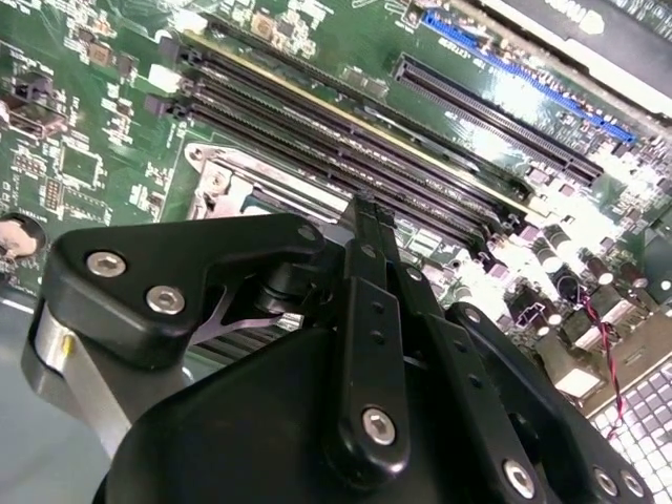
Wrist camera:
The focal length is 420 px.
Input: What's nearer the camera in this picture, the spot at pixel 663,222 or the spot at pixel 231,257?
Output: The spot at pixel 231,257.
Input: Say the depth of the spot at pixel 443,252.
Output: 192 mm.
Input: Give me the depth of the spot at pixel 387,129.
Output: 162 mm.
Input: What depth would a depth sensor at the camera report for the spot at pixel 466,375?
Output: 82 mm.
